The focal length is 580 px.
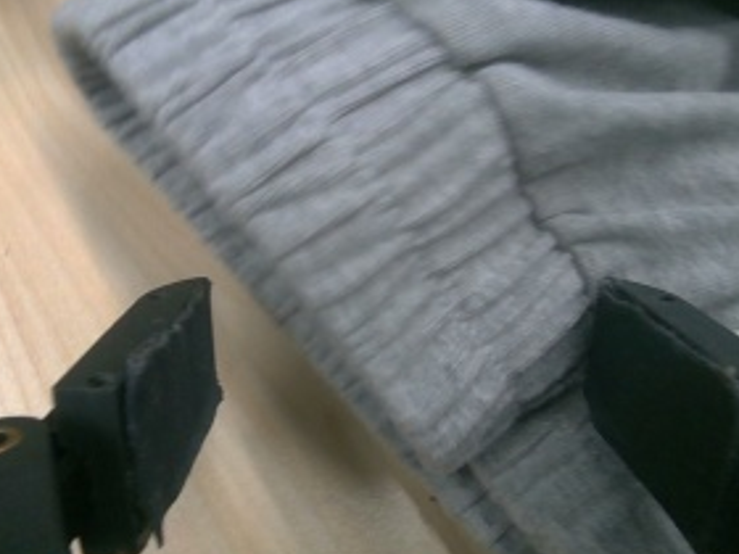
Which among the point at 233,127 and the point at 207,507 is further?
the point at 207,507

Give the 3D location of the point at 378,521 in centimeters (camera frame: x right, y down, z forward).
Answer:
(0.2, 4.8, 11.4)

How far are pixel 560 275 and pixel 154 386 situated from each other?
0.064 metres

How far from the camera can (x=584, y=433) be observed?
0.304 feet

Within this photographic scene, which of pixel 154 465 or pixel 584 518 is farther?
pixel 584 518

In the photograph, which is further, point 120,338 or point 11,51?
point 11,51

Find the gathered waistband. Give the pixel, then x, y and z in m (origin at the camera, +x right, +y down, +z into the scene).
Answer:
(370,262), at (0.000, -0.002, 0.085)

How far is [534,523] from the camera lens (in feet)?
0.286

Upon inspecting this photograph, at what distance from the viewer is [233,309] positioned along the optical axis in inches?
4.97

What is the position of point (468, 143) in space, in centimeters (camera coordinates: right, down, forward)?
(1.6, -2.1, 9.2)

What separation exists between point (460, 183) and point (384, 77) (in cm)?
2.1

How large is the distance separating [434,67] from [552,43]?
0.98 inches

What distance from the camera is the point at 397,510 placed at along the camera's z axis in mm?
115

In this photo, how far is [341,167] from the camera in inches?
3.36

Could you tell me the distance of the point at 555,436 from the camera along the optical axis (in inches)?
3.63

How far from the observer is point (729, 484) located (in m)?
0.065

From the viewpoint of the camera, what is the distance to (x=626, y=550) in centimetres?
8.7

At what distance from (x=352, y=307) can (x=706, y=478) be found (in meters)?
0.048
